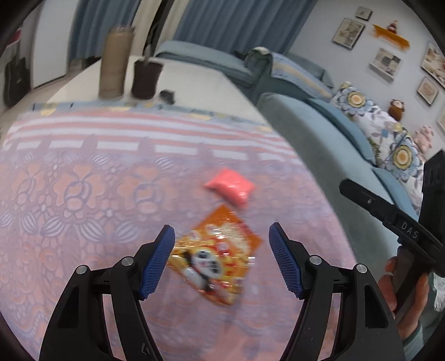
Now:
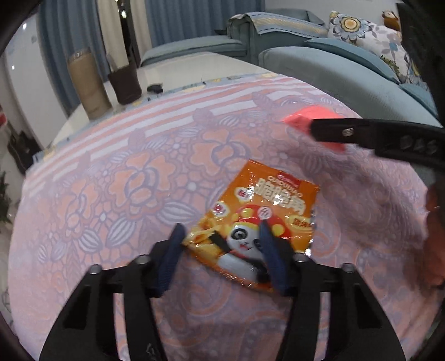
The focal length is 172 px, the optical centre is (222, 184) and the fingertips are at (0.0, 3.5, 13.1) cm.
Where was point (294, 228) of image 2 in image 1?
[239, 262]
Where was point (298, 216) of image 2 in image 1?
[243, 255]
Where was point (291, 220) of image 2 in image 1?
[238, 256]
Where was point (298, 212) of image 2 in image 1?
[243, 253]
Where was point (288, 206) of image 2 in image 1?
[238, 247]
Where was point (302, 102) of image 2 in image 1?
[282, 169]
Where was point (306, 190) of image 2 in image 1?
[254, 239]
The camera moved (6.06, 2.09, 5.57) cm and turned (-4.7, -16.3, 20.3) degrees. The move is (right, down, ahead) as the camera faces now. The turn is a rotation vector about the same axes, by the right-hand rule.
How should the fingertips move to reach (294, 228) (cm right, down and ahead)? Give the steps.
Match in image 1: (239, 262)
Lens distortion: too large to triangulate
Depth by eye ~ 11.6 cm
Right of the camera ~ 5.3 cm
Down from the camera ~ 3.3 cm
From the fingertips = (right, down, depth) - fingertips = (5.3, 3.3, 11.6) - (0.0, 3.5, 13.1) = (5.3, -0.2, -1.5) cm
Would closing now pinch that exact spot? no
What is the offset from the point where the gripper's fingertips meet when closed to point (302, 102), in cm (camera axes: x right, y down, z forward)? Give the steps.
Match in image 1: (282, 169)
Lens distortion: too large to triangulate
Depth by eye ~ 24.4 cm
Right of the camera ~ 13.5 cm
Down from the camera ~ -13.9 cm
From the fingertips = (right, down, depth) - fingertips = (13.5, -13.9, 24.4) - (0.0, 3.5, 13.1) = (13.5, -17.4, 11.3) cm
Would closing now pinch that exact spot? no
